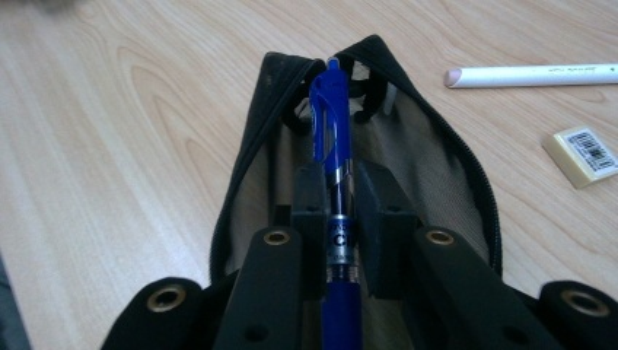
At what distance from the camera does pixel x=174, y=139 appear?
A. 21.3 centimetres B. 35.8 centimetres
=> A. 21.3 centimetres
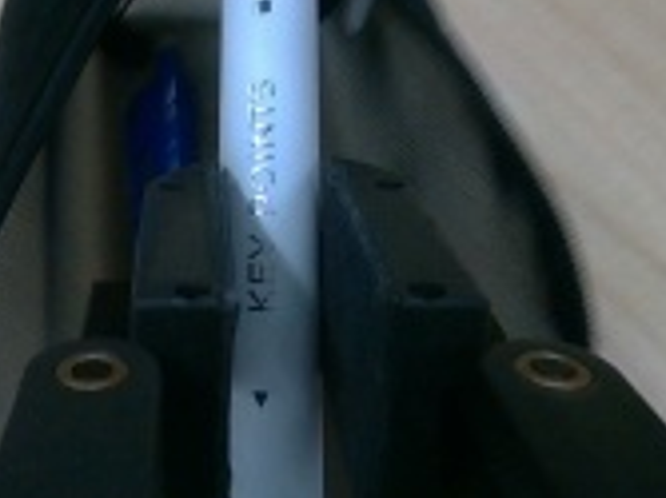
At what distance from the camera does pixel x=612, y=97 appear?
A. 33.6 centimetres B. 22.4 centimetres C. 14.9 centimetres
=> B. 22.4 centimetres
